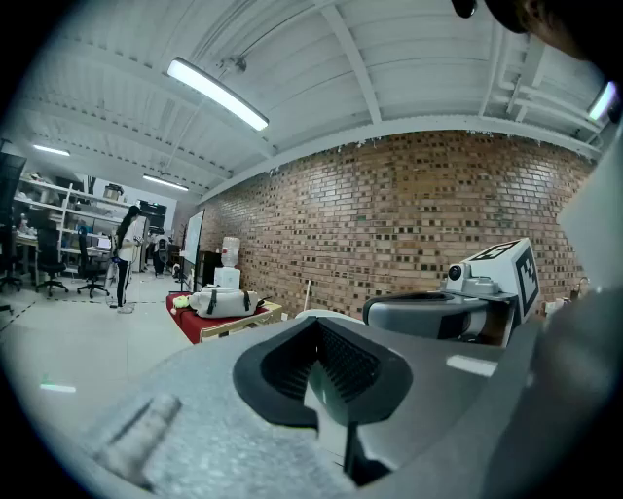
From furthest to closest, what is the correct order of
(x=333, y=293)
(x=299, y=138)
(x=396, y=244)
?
(x=299, y=138), (x=333, y=293), (x=396, y=244)

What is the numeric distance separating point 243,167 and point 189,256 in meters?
2.08

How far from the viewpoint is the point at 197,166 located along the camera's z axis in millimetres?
2358

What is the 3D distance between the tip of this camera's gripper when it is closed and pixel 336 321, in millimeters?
14

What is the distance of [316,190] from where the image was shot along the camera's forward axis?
163.8 cm

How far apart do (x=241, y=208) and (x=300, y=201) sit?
1307mm

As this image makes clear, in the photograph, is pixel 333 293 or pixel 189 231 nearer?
pixel 333 293

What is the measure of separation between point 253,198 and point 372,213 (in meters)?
1.88

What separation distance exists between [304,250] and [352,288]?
0.66 meters

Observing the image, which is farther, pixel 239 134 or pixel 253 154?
pixel 253 154

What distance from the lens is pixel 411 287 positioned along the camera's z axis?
104.3 cm

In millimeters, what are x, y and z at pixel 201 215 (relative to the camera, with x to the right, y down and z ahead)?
(-1779, -475, 2005)

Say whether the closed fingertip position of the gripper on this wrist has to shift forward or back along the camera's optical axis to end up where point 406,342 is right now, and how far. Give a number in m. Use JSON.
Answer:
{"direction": "back", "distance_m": 0.052}

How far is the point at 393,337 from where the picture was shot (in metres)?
0.07

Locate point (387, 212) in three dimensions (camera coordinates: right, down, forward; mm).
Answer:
(665, -290, 1212)

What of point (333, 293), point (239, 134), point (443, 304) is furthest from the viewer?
point (239, 134)

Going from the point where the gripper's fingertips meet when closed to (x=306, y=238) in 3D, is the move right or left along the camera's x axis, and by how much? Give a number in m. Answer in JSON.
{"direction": "left", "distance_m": 0.086}

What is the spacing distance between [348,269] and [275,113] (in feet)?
7.12

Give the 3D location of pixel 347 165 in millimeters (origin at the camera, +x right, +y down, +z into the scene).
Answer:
(371, -882, 1477)

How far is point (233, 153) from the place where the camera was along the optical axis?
2.37 m

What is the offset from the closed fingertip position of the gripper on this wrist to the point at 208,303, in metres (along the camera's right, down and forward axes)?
(-0.536, 0.241, 0.516)

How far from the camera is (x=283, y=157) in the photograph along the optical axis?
2.05 m

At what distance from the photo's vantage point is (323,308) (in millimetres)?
1425

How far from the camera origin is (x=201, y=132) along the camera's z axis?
1703 mm

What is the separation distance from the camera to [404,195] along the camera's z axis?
114.6 centimetres

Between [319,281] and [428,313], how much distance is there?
1.43m
